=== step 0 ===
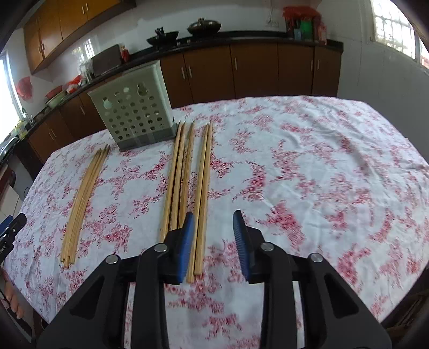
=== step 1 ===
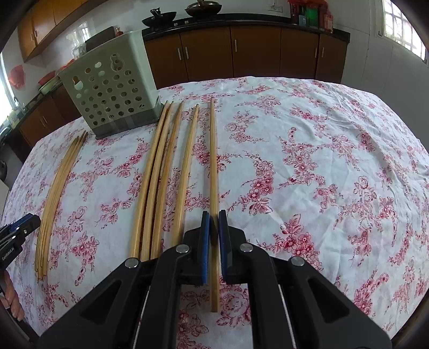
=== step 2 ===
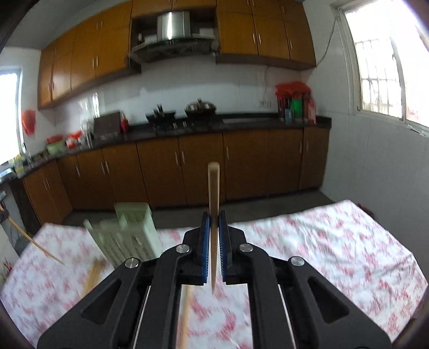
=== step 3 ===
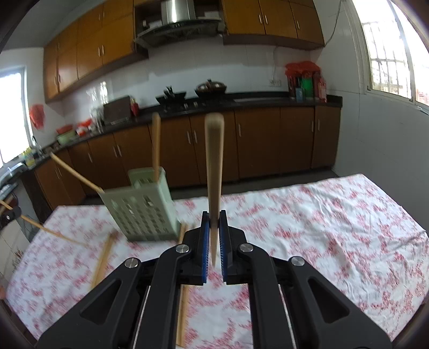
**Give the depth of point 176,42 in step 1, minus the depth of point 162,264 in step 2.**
86.6 centimetres.

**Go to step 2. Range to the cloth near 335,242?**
Roughly 32.0 centimetres.

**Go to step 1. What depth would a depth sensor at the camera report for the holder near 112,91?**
Roughly 17.7 centimetres.

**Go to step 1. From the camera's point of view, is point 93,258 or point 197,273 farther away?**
Point 93,258.

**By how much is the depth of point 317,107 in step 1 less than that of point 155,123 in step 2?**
126.4 centimetres.

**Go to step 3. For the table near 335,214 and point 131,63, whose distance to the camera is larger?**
Point 131,63.

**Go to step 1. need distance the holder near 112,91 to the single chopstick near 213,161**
Roughly 17.3 centimetres.

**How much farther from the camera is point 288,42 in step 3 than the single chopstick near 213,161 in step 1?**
109.7 centimetres.

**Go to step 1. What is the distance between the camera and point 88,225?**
Roughly 13.5 centimetres.

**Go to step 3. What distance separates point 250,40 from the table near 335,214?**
Roughly 182.1 centimetres.

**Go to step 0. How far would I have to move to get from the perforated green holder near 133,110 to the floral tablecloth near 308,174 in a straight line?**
Roughly 29.2 centimetres.

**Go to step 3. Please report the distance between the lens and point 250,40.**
Roughly 130.6 centimetres.

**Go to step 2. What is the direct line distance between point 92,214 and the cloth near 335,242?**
Roughly 212.0 centimetres.

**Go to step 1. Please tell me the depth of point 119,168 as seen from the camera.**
Roughly 18.0 centimetres.

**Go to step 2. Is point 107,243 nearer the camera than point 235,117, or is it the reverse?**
Point 107,243.

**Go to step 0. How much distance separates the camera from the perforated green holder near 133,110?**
Roughly 24.5 centimetres.

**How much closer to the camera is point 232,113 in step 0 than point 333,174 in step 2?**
110.4 centimetres.

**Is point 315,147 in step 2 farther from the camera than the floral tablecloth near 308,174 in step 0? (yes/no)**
Yes.

